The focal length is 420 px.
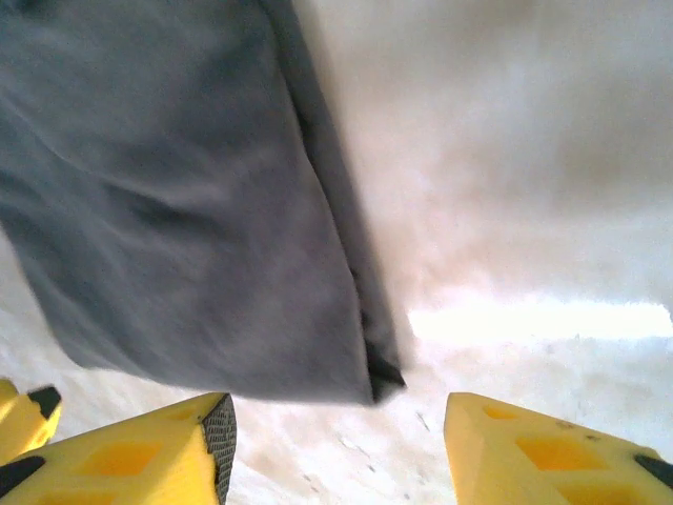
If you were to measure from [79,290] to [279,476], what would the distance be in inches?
6.35

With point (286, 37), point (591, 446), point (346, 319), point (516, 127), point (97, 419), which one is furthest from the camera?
point (97, 419)

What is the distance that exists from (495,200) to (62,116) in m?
0.183

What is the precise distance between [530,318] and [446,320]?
0.094 feet

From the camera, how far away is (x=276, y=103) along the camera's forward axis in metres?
0.141

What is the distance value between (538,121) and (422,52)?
38 mm

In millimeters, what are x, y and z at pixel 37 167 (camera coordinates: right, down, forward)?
(-158, -47, 216)

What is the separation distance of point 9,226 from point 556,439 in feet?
0.991

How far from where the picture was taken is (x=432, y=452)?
184 millimetres

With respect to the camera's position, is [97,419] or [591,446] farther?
[97,419]

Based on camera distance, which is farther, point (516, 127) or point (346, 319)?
point (346, 319)

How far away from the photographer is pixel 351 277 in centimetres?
15.3

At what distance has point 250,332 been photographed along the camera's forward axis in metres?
0.178

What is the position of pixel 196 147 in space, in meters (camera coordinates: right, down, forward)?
(-0.052, -0.040, 0.152)

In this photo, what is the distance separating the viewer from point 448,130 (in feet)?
0.407

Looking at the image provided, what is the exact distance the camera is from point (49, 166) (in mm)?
208

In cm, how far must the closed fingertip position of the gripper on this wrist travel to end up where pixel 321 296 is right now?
6.9

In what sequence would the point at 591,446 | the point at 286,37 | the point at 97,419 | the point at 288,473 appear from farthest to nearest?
the point at 97,419, the point at 288,473, the point at 286,37, the point at 591,446

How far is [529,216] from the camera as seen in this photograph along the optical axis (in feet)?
0.405

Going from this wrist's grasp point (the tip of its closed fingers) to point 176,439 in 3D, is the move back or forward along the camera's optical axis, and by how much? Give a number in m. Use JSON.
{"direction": "back", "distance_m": 0.024}

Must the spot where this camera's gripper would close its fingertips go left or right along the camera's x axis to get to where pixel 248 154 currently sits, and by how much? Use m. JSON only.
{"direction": "left", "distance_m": 0.032}

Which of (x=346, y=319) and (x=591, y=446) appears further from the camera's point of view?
(x=346, y=319)

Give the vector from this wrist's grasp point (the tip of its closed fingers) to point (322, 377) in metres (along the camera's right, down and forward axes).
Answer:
(-0.007, 0.014, 0.076)

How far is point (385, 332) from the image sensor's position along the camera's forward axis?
0.167 meters

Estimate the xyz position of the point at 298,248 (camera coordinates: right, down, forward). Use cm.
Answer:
(-1.5, -0.3, 15.9)

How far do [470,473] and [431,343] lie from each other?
0.275 feet

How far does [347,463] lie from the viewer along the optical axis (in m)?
0.215
